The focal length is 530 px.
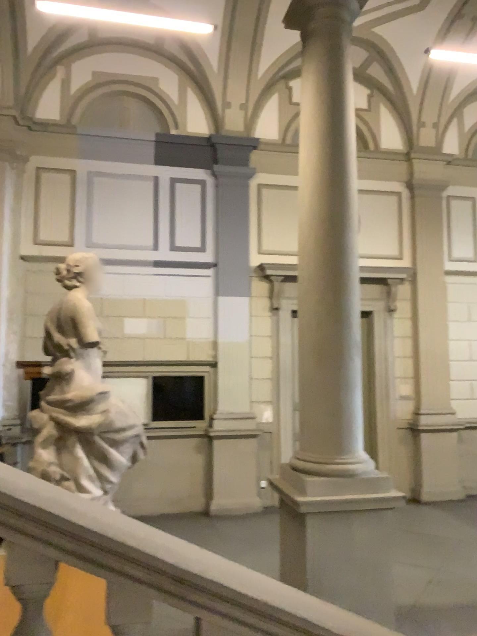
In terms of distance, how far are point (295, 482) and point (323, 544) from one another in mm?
507

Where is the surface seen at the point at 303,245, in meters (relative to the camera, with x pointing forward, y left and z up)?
(4.52, -0.54, 0.60)

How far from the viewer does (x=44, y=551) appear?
148 cm

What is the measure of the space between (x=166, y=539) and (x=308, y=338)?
2961 millimetres

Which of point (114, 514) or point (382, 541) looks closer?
point (114, 514)

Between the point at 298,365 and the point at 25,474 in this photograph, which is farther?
the point at 298,365

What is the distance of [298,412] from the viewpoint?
4430mm

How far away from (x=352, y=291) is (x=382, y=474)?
4.95 feet

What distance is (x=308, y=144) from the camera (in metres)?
4.64

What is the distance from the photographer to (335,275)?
4430 millimetres

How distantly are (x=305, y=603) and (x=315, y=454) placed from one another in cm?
276

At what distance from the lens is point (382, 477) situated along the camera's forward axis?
423cm

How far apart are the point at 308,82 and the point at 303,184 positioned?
0.93 metres

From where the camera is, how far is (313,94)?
4.63 meters

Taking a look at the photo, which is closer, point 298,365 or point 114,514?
point 114,514

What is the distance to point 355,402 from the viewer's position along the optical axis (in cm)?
440

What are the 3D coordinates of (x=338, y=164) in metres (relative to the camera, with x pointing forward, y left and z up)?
(4.57, -0.84, 1.31)

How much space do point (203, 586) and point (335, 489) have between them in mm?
2807

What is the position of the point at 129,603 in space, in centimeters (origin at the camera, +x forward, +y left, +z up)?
(156, 32, -84)

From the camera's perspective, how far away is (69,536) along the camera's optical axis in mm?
1458

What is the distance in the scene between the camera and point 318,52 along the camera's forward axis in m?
4.62
